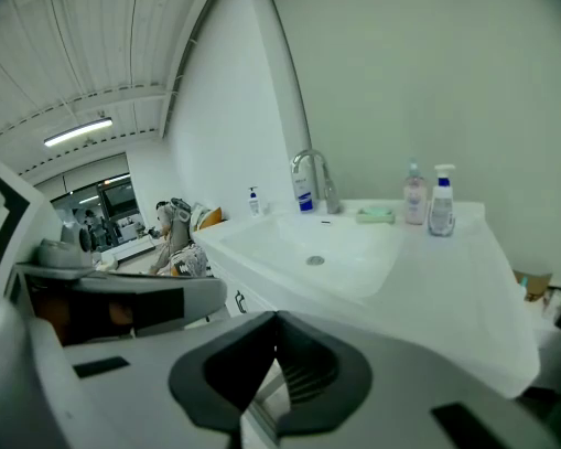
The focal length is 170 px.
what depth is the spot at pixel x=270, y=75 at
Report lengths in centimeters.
71.3cm
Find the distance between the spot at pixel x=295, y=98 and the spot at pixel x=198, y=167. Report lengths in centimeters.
158.6cm
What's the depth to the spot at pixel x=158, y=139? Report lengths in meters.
3.274m
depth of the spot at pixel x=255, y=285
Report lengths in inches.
13.5in
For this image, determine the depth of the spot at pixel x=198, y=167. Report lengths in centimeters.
193.1cm
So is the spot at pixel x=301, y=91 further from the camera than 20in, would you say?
yep
